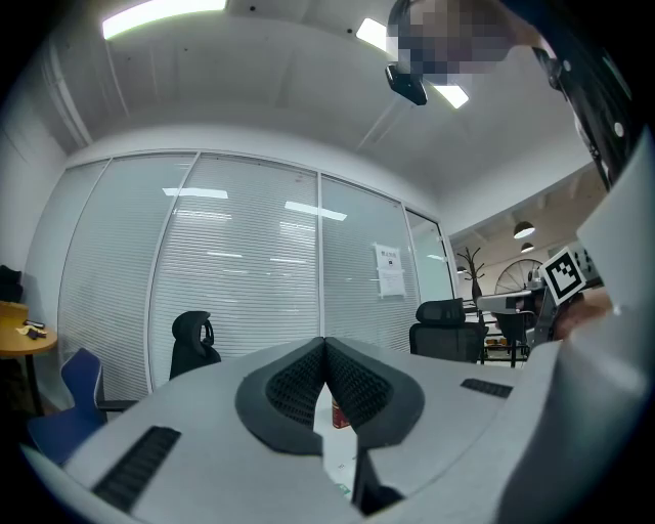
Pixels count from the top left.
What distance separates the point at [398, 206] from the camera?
The depth is 168.0 centimeters.
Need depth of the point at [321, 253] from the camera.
Around 109.1 centimeters.
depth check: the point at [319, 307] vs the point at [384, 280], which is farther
I think the point at [384, 280].
